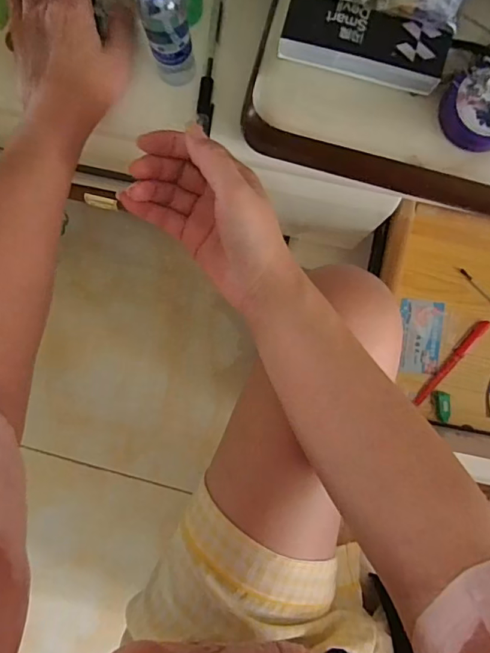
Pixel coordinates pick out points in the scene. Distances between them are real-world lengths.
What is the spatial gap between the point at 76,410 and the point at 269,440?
544 millimetres

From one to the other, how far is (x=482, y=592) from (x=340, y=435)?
106 mm

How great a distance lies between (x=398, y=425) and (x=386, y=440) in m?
0.01

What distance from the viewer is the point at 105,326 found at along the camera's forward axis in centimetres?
80.7

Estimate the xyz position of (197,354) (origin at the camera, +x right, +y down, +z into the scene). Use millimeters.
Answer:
(-81, 48, 797)

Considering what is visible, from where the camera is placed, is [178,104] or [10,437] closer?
[10,437]

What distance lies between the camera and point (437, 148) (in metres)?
0.32

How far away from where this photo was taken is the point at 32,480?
76.6cm

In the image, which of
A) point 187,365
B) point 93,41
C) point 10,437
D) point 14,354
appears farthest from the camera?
point 187,365

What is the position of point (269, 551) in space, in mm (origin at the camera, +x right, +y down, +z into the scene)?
(19, 173, 357)

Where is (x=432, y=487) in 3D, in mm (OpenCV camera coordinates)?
(107, 91, 264)

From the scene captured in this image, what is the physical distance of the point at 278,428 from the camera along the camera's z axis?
0.36 m

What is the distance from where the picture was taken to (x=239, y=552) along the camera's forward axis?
35.7 centimetres

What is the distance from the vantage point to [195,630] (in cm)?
36.9

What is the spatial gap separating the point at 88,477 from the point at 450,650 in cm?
68.0

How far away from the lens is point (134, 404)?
2.647ft

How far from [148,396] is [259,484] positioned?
1.591 ft

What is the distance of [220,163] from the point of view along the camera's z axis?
0.29 m

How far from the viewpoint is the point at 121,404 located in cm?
80.7

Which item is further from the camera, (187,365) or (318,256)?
(187,365)

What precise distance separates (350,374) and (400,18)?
0.22 meters

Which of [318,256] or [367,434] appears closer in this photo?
[367,434]

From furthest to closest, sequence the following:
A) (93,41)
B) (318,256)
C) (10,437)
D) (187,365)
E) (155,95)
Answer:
(187,365) > (318,256) > (155,95) > (93,41) > (10,437)
